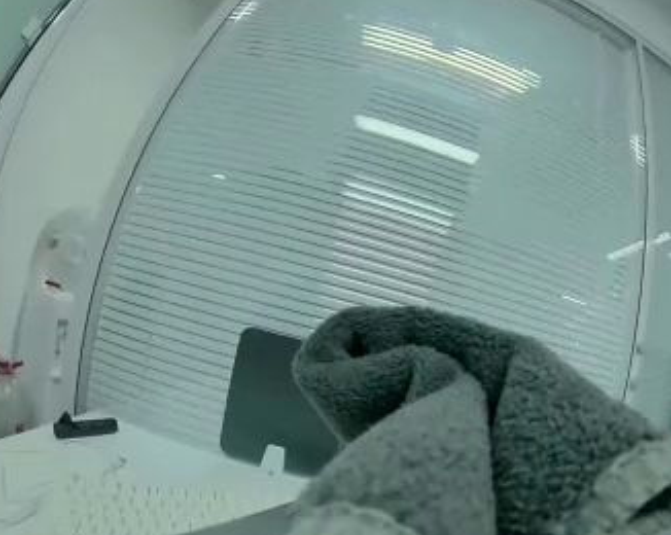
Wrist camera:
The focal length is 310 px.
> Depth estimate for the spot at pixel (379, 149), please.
Its depth is about 670 millimeters.
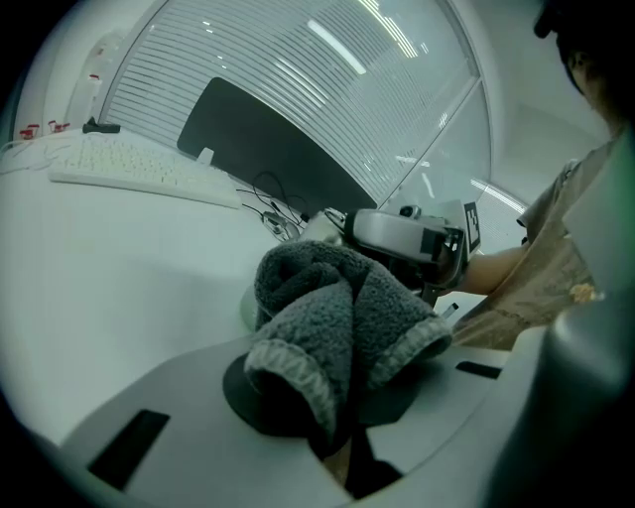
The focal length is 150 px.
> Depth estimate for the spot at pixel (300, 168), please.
Its depth is about 479 millimeters.
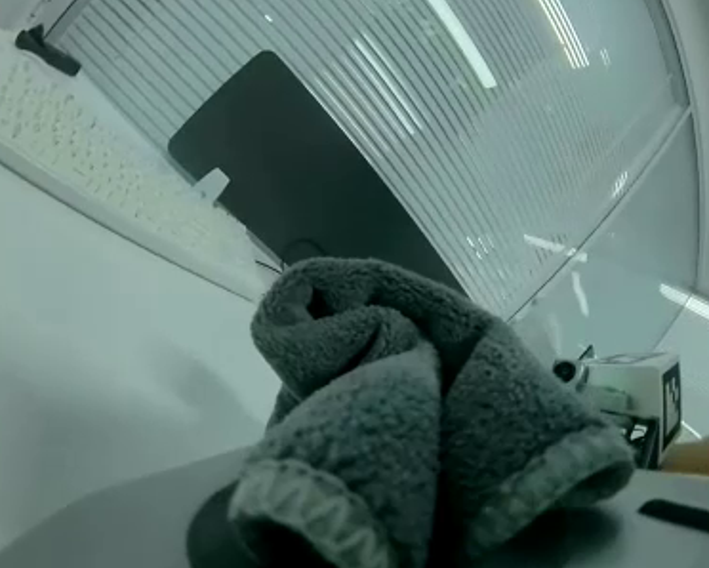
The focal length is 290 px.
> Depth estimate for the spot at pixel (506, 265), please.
Its depth is about 718 millimeters.
